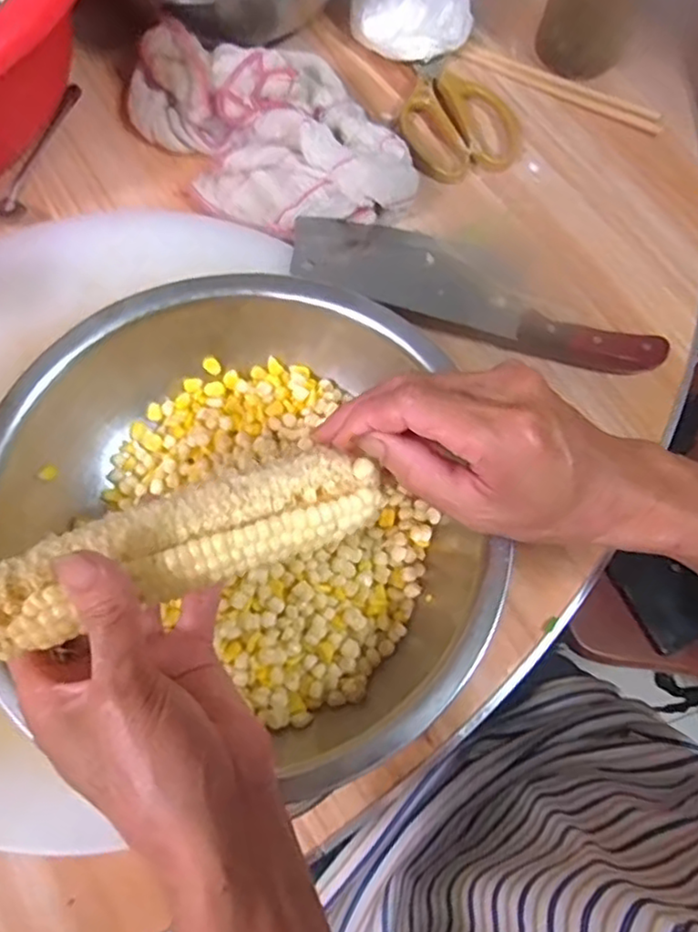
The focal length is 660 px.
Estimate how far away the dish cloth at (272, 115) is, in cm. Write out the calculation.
Opposite edges: (126, 101), (418, 177)
True span ~ 23.9 cm
Span in the image = sqrt((418 - 126)**2 + (177 - 101)**2) = 302 px
Distance = focal length * true span / span in the image = 660 * 23.9 / 302 = 52.2 cm
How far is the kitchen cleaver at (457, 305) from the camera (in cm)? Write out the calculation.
Opposite edges: (294, 226), (664, 362)
True span ~ 29.9 cm
Span in the image = sqrt((664 - 294)**2 + (362 - 226)**2) = 394 px
Distance = focal length * true span / span in the image = 660 * 29.9 / 394 = 50.1 cm
